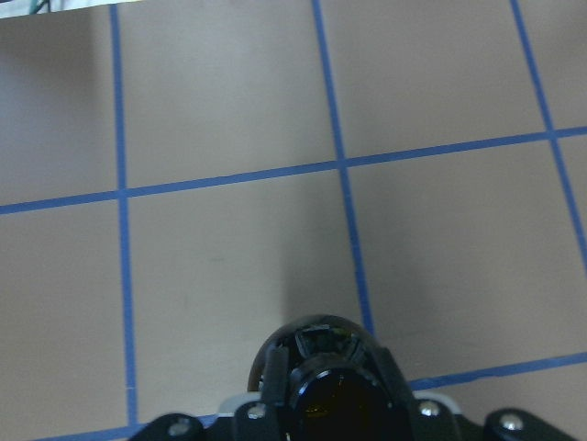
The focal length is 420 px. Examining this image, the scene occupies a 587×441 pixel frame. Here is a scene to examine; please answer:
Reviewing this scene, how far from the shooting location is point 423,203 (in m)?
0.466

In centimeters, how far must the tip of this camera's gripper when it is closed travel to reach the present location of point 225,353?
28.9

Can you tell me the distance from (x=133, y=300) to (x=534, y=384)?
0.415 metres

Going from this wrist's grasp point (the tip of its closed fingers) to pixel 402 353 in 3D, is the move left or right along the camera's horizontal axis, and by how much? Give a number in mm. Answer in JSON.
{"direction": "right", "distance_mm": 94}

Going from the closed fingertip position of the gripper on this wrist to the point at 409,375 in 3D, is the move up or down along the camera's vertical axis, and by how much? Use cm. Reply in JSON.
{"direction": "down", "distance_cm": 9.7}

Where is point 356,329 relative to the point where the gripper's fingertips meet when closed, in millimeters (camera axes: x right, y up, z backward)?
(11, 17, -2)

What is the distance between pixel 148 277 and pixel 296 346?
0.328m

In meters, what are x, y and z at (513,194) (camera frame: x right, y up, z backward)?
(0.239, 0.028, -0.469)

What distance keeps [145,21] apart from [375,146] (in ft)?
1.031

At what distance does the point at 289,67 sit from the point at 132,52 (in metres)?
0.186

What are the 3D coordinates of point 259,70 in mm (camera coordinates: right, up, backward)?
(-45, 175, -498)

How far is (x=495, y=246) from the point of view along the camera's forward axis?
45.6cm

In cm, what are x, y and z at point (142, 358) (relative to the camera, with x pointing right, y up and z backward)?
(-15.5, -13.9, -42.5)

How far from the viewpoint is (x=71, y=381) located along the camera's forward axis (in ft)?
1.376

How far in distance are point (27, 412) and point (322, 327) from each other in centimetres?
39.8

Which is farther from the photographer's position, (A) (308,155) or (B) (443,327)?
(A) (308,155)

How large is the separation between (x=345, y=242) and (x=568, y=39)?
0.371m

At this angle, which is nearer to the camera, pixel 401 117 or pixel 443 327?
pixel 443 327

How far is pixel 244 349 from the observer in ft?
1.402

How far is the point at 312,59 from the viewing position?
1.644 ft

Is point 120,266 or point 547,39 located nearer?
point 120,266

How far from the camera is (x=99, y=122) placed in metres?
0.481

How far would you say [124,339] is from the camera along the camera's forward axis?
429mm

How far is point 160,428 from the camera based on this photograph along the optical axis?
104mm

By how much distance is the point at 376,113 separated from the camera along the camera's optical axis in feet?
1.599
